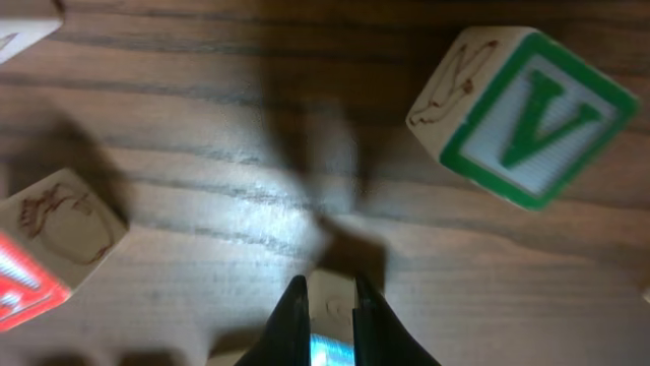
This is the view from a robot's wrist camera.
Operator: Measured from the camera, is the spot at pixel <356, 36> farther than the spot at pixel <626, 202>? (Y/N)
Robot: N.
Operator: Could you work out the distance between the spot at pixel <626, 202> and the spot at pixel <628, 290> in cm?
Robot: 4 cm.
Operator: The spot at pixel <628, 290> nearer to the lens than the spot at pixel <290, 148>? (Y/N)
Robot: N.
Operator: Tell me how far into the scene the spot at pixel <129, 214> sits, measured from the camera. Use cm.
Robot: 11 cm.
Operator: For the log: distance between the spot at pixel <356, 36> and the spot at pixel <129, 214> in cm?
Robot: 9 cm.
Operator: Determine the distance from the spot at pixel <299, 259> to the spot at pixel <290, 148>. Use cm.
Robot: 4 cm.
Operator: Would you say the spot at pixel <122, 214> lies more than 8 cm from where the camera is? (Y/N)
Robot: Y.
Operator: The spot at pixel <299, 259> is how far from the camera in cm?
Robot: 12 cm.
